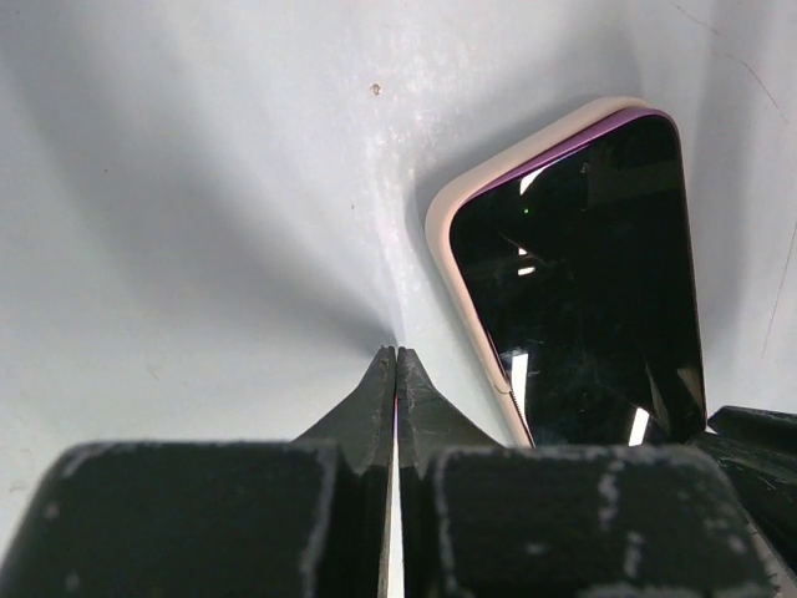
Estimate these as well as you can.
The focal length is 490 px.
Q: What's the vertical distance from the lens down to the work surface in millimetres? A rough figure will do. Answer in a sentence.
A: The camera is at 129mm.
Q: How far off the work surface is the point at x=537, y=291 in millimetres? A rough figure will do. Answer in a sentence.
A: Its height is 17mm.
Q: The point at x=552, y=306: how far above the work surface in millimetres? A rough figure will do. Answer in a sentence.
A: Its height is 17mm.
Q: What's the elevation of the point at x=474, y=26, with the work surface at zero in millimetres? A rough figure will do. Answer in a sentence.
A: It's 0mm up.
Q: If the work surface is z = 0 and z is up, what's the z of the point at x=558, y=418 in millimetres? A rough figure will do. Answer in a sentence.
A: Its height is 18mm.
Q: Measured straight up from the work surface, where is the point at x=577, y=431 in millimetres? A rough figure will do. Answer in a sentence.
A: Its height is 18mm.
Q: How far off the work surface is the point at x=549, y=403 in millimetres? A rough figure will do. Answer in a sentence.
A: It's 17mm up.
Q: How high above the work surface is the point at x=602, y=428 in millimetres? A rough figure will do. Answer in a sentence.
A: It's 19mm up.
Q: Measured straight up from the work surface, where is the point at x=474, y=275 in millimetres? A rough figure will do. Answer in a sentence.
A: It's 15mm up.
